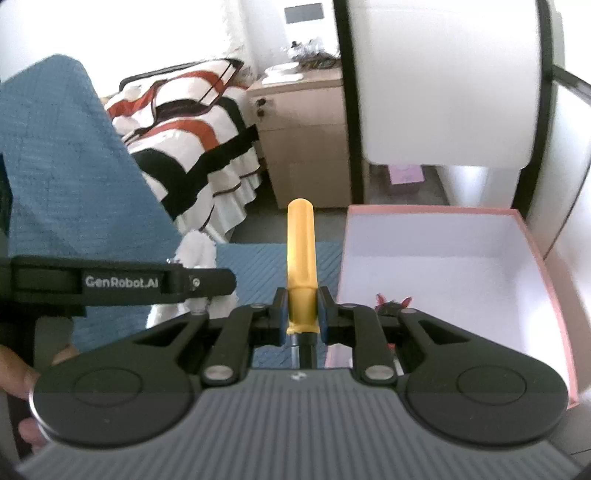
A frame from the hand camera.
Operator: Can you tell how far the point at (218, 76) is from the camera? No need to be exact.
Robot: Estimated at 36 inches.
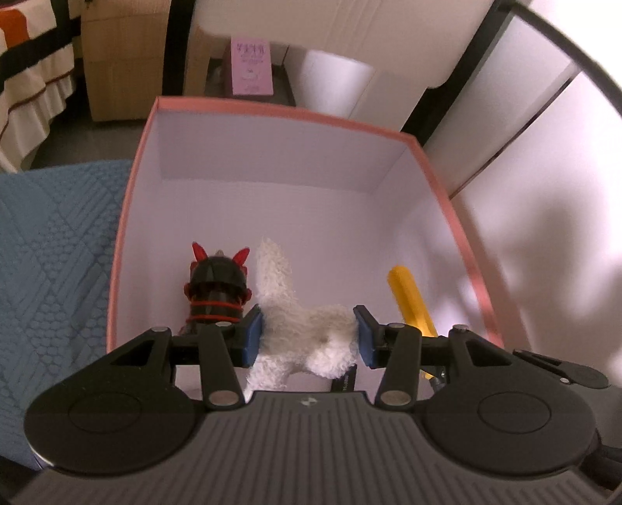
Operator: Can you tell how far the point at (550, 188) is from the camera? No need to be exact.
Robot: Estimated at 9 inches.
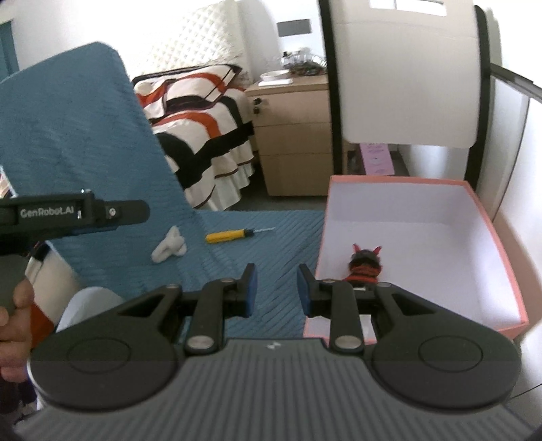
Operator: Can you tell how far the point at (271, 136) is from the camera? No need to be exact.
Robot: Estimated at 41 inches.
